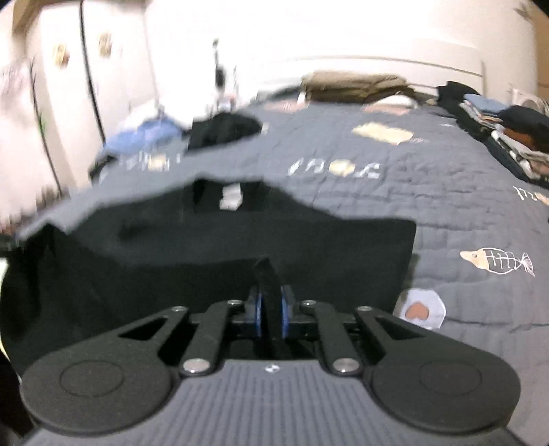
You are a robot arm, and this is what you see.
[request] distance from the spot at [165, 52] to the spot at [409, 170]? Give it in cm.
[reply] approx 246.1 centimetres
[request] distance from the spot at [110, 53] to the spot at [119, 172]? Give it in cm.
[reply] approx 182.1 centimetres
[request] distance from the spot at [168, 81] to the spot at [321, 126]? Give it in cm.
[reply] approx 198.4 centimetres
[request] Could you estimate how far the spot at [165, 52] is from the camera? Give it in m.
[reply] It's about 1.846 metres away.
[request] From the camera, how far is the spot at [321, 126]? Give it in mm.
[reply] It's roughly 879 millimetres from the lens.
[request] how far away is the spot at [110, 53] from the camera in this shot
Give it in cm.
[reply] Maybe 147.6 centimetres.
